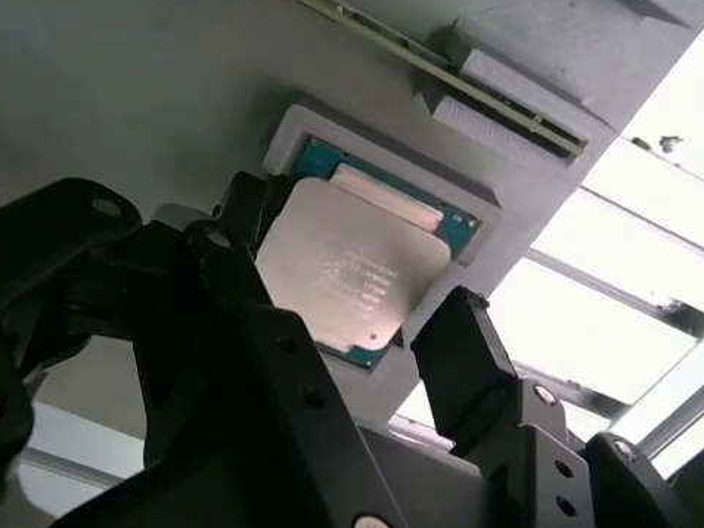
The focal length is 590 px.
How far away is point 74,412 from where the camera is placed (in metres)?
0.193

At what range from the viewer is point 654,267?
175mm

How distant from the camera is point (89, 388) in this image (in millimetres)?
187

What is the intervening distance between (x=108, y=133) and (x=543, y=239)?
0.121m

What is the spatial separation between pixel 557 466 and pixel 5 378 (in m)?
0.081

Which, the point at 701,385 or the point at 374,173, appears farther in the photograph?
the point at 701,385

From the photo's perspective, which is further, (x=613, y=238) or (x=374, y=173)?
(x=613, y=238)

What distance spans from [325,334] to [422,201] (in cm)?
4.4

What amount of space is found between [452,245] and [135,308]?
0.079m

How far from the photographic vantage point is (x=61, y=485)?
0.219m

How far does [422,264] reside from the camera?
0.485 ft

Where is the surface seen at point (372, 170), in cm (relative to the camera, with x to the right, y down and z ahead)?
(0.5, -2.2, 13.9)

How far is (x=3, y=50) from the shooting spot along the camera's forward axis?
134 millimetres

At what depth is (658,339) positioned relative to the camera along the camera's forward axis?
0.187 meters

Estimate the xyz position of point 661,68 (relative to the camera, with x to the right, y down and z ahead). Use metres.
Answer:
(0.071, -0.045, 0.139)

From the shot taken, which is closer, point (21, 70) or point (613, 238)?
point (21, 70)

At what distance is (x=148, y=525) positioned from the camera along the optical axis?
5.8 cm

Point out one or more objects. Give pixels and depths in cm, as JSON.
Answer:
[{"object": "fixture plate", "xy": [65, 53], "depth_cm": 13.5}, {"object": "cpu", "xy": [353, 275], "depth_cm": 14.9}]
